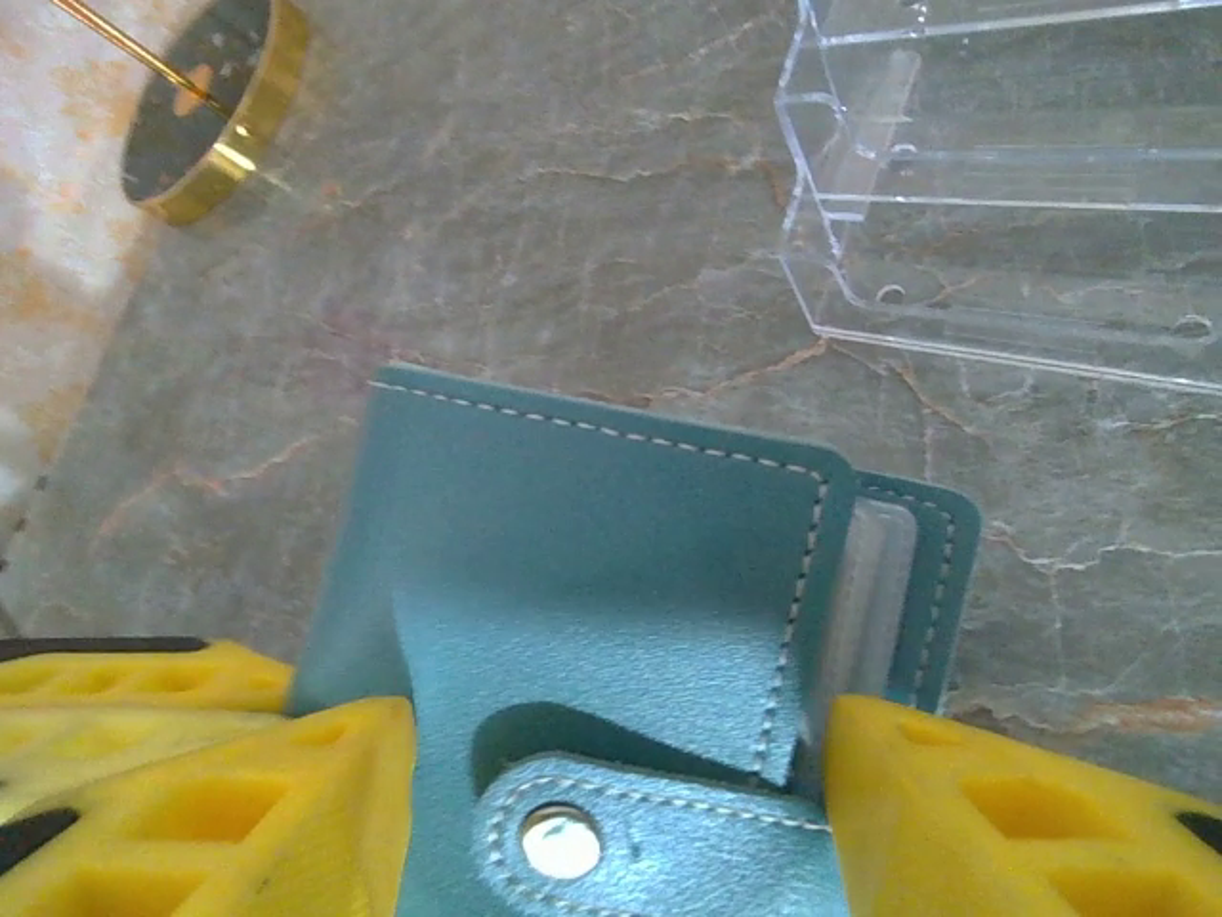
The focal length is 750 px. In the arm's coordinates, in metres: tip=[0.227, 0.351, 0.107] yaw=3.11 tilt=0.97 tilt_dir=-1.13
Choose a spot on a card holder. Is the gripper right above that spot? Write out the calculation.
Card holder: pixel (611, 554)
Spot straight below the gripper: (621, 733)
Error right in the picture ~ 0.006 m
Error up in the picture ~ 0.019 m
Picture right, in the arm's axes = (cos(yaw), sin(yaw)) = (cos(3.11), sin(3.11)) = (-1.000, 0.032)
Picture up, in the arm's axes = (-sin(yaw), cos(yaw)) = (-0.032, -1.000)
Move = error right * picture right + error up * picture up = 0.006 * (-1.000, 0.032) + 0.019 * (-0.032, -1.000) = (-0.007, -0.019) m
Target = tip + move = (0.227, 0.351) + (-0.007, -0.019) = (0.220, 0.332) m
Distance to move = sqrt((-0.007)**2 + (-0.019)**2) = 0.02025 m
Lined up (within 0.02 m)? 0.02025 >= 0.02, so no
